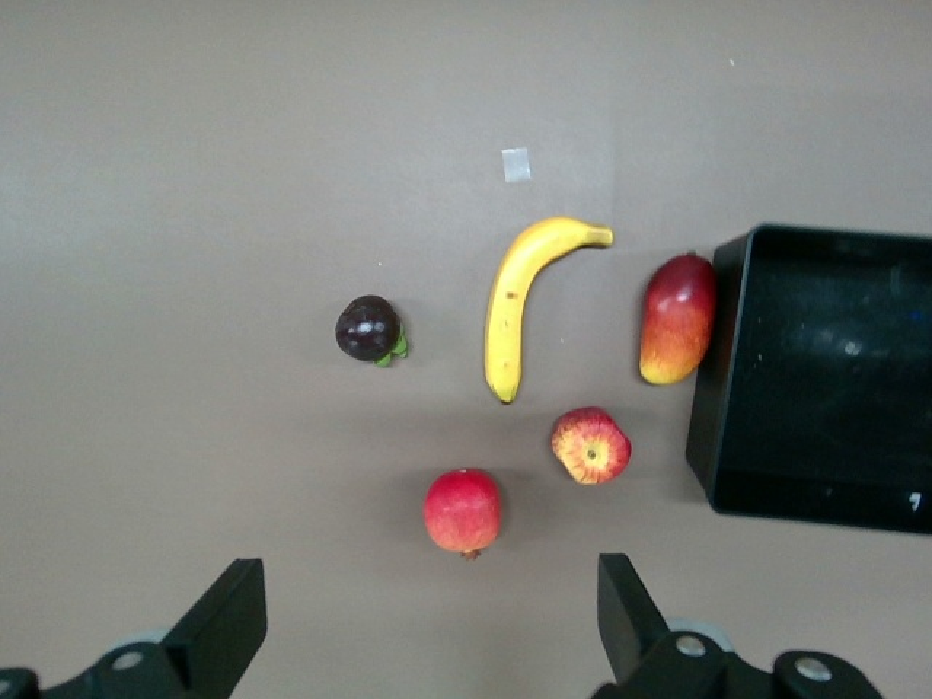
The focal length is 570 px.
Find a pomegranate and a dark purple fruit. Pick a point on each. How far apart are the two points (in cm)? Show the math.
Pomegranate: at (460, 503), depth ≈ 52.2 cm
Dark purple fruit: at (370, 331), depth ≈ 51.6 cm
Difference across the image ≈ 17.9 cm
Depth difference = 52.2 - 51.6 = 0.6 cm
Distance = √(difference across the image² + depth difference²) = √(17.9² + 0.6²) = 17.9 cm
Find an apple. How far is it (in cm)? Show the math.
Location: (590, 444)
Edges: (566, 414), (615, 477)
Span in pixels = √((615 - 566)² + (477 - 414)²) = 80 px
Physical span ≈ 7.2 cm
Depth = focal length · physical span / span in pixels = 570 · 7.2 / 80 = 51.3 cm
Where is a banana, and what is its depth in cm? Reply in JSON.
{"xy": [551, 239], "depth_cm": 51.3}
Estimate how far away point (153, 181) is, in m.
0.560
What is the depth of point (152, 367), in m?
0.588
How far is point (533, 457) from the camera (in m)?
0.575
